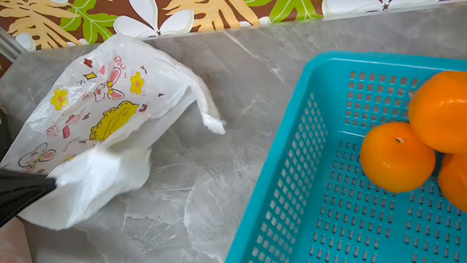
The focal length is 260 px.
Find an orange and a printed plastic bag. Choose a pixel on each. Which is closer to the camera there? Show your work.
Orange: at (457, 105), depth ~ 23.2 cm
Printed plastic bag: at (123, 92), depth ~ 52.0 cm
Comparison: 23.2 < 52.0
Closer to the camera: orange
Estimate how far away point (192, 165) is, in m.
0.40
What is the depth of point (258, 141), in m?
0.40
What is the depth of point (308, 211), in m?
0.32
